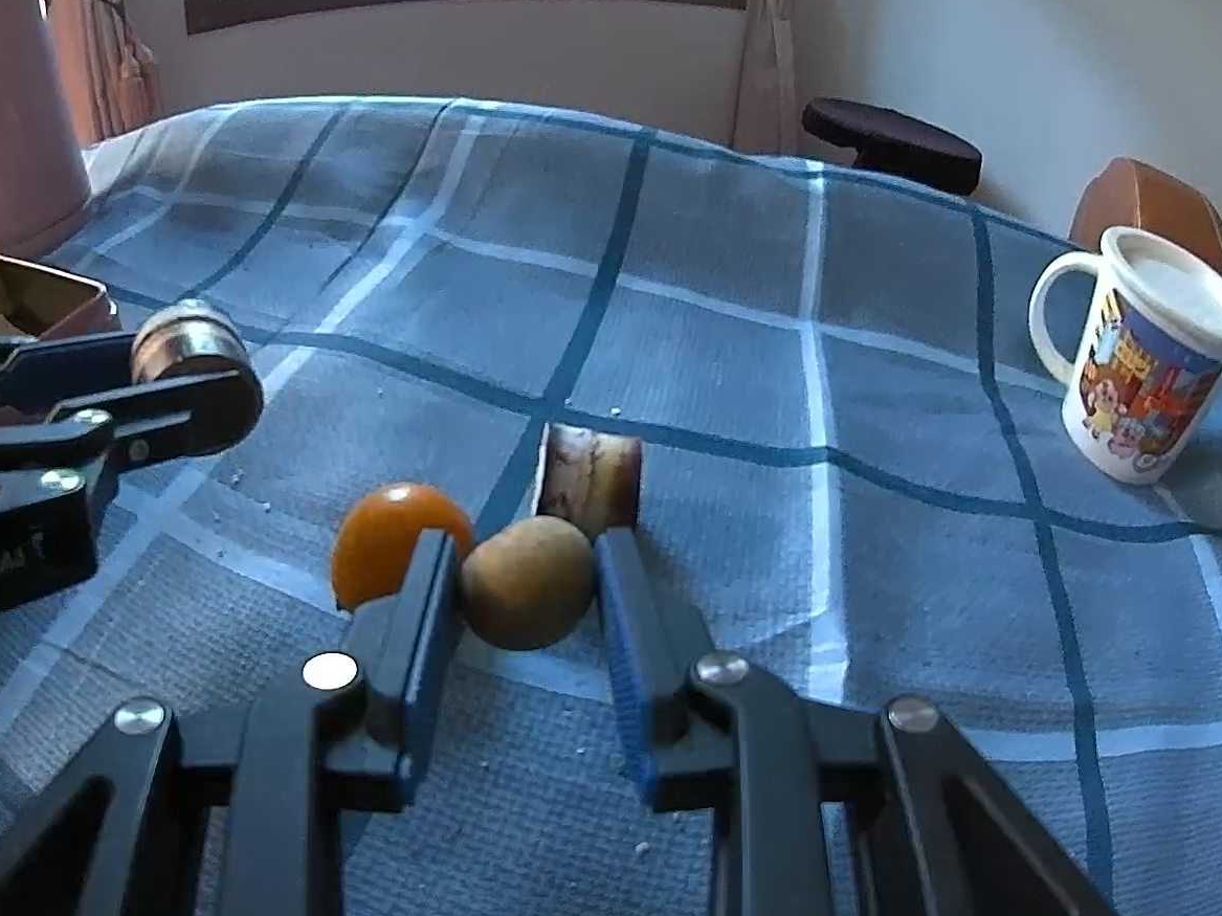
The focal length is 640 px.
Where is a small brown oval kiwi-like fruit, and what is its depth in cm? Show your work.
Position in the image: (530, 578)
Endpoints: (527, 519), (527, 649)
Apparent span = 649 − 519 = 130 px
True span ≈ 2.4 cm
Distance from the camera = focal length × true span / apparent span = 640 × 2.4 / 130 = 11.8 cm
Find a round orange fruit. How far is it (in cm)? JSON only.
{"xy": [379, 531], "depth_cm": 15.5}
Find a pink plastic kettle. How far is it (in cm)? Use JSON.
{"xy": [6, 186], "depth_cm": 33.6}
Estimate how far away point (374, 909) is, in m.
0.101
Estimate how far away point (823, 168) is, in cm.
32.8
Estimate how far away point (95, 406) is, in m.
0.114
